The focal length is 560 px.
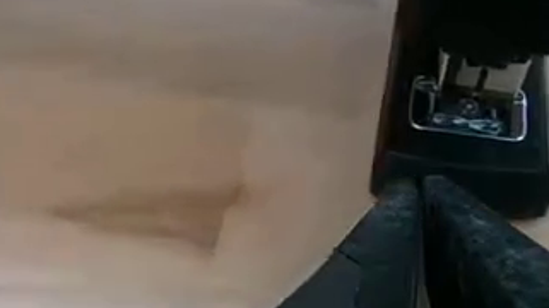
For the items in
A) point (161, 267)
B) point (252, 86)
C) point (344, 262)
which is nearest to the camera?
point (344, 262)

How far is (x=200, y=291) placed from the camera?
0.113 m

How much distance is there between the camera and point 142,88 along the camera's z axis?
14.0 centimetres

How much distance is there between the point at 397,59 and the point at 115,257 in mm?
72

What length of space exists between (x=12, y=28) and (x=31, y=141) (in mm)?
38

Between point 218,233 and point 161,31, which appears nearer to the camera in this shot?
point 218,233

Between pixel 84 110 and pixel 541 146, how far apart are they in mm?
105

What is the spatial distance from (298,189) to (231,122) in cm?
2.4

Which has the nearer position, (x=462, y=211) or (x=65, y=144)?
(x=462, y=211)

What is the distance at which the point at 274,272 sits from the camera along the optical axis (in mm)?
113

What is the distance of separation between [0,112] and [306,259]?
0.270 feet

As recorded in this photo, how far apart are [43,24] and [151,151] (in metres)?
0.053

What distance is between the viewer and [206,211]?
12.1cm

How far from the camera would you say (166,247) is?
0.389 feet

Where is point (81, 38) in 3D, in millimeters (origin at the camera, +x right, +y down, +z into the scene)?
(-50, -31, 151)

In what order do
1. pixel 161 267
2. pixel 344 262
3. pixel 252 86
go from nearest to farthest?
pixel 344 262, pixel 161 267, pixel 252 86

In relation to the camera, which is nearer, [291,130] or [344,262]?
[344,262]

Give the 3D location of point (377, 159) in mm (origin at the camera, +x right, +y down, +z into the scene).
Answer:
(22, 1, 115)

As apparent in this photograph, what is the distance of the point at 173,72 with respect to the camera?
0.142 metres

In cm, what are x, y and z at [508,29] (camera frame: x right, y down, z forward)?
(3.7, -2.0, 8.2)

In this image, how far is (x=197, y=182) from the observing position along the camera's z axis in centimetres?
12.5

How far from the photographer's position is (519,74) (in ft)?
0.351

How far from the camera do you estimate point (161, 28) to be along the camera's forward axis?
0.492 ft
